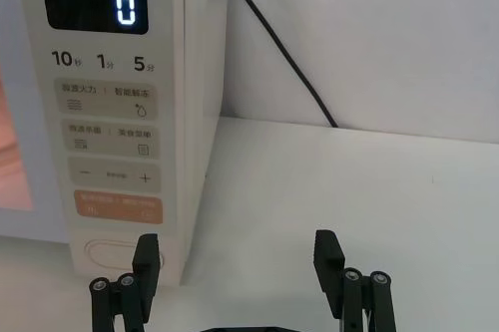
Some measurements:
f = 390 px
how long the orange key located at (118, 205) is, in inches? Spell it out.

two inches

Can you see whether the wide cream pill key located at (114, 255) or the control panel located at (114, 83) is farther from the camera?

the wide cream pill key

